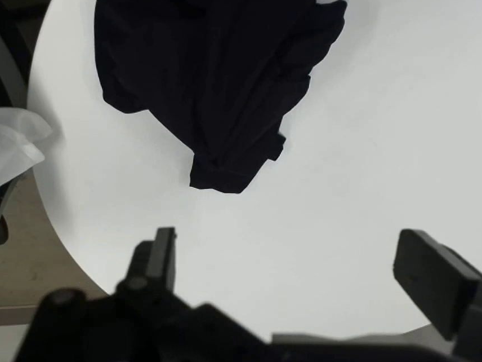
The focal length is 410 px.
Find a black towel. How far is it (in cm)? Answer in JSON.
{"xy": [207, 56], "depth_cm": 46.3}
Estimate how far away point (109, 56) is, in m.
0.498
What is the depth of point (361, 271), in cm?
75.9
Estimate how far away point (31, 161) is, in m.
0.522
